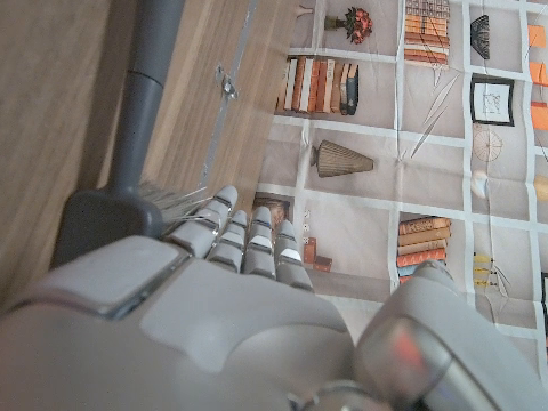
- How far is pixel <282, 187> from me, looking through this camera, in inches?
- around 20.6 inches
- How far away from the viewer does pixel <524, 232> sit, in inches?
- around 18.0 inches
- What's the depth of pixel <418, 156> in this frame, in inches?
- around 20.3 inches
